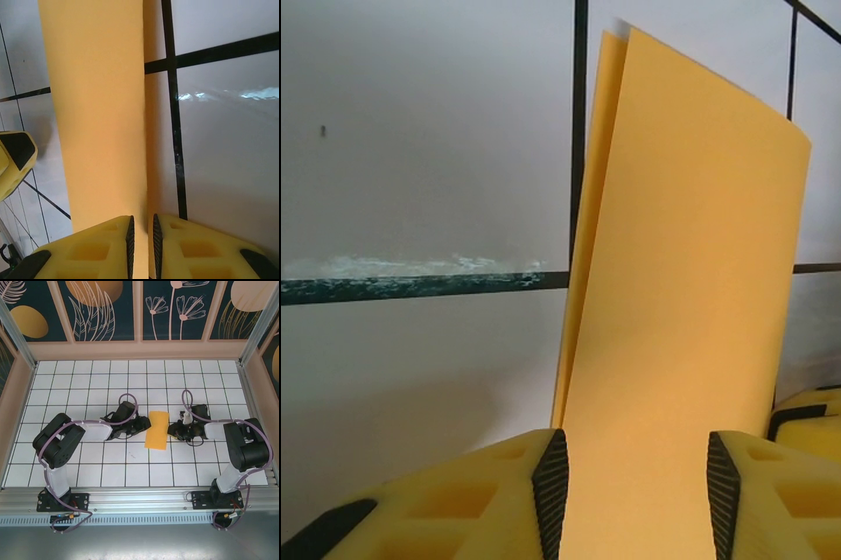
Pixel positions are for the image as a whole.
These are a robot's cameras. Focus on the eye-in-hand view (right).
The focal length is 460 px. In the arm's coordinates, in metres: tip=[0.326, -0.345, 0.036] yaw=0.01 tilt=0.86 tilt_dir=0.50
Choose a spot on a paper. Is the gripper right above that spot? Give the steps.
Paper: pixel (691, 292)
Spot straight below the gripper: (560, 416)
Offset right in the image ~ 0.048 m
Offset up in the image ~ 0.027 m
Image right, in the arm's axes = (cos(yaw), sin(yaw)) = (cos(0.01), sin(0.01)) = (1.000, 0.010)
Image up, in the arm's axes = (-sin(yaw), cos(yaw)) = (-0.010, 1.000)
Move = offset right * image right + offset up * image up = 0.048 * (1.000, 0.010) + 0.027 * (-0.010, 1.000) = (0.048, 0.027) m
Target = tip + move = (0.326, -0.345) + (0.048, 0.027) = (0.374, -0.318) m
Length of the move = sqrt(0.048**2 + 0.027**2) = 0.055 m
Lined up (within 0.02 m)? 0.055 >= 0.02, so no
